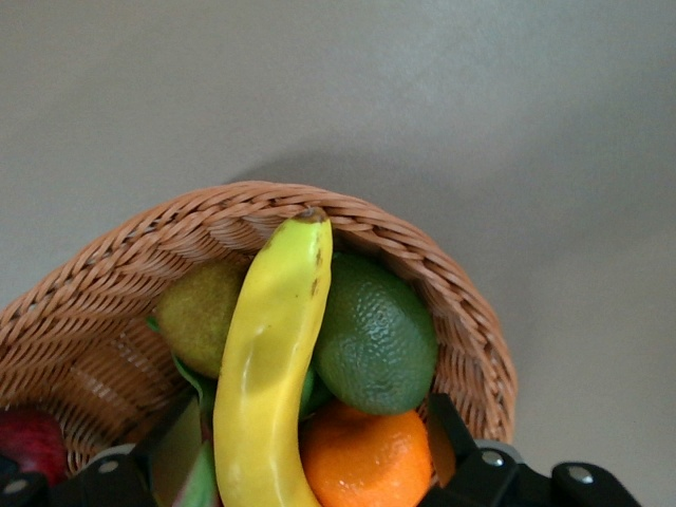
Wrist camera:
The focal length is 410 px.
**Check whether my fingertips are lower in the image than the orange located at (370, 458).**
no

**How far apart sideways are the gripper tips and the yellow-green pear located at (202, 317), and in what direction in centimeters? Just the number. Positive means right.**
-5.6

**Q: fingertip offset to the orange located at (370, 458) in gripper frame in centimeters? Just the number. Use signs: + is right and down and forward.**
+2.6, +4.7, +3.5

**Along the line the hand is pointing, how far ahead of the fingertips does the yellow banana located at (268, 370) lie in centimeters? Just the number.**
0.7

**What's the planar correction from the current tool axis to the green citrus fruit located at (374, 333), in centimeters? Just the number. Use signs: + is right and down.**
+2.7, -2.1

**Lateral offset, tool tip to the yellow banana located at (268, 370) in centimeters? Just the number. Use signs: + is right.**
-1.9

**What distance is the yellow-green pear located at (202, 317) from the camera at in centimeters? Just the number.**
19.8

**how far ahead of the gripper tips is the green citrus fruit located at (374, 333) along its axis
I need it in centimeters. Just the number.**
2.7

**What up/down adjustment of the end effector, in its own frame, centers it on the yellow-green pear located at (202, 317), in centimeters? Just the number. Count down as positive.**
-2.5

